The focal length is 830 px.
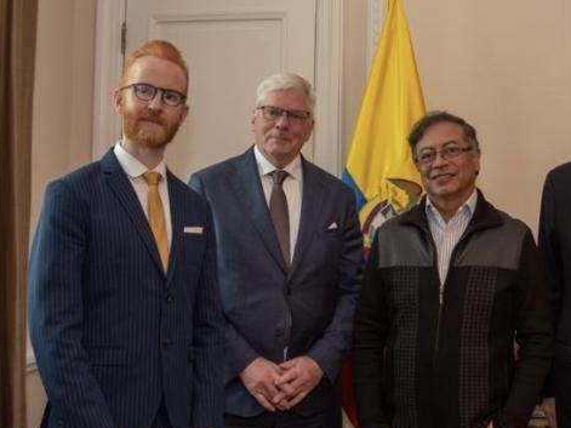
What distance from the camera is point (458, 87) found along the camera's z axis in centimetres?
342

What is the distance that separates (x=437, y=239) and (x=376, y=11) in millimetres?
1522

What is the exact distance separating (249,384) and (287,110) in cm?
78

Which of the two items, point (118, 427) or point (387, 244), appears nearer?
point (118, 427)

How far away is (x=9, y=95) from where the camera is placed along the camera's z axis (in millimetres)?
2804

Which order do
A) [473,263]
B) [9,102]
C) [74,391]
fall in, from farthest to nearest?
[9,102] > [473,263] > [74,391]

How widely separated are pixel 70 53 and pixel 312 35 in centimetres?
102

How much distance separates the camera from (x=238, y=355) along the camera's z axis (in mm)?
2280

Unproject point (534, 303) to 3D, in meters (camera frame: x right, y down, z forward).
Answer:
(0.66, 0.24, 2.16)

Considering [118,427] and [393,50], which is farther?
[393,50]

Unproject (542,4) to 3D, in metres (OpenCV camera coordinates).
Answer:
(1.07, -0.88, 3.36)

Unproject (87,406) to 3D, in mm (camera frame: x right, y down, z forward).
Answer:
(-402, 395, 1776)

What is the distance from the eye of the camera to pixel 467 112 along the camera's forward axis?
3406mm

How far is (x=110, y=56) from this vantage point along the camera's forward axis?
3.69 meters

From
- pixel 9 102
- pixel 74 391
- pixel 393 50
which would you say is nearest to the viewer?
pixel 74 391

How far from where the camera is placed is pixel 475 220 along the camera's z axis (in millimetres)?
2204

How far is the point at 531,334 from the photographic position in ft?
7.03

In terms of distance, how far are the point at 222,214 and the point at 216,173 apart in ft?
0.50

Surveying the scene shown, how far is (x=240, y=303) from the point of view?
91.6 inches

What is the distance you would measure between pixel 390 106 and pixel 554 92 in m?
0.70

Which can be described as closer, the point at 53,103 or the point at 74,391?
the point at 74,391

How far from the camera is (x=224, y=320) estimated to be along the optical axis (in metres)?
2.22

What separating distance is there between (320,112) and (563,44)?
1.05 meters
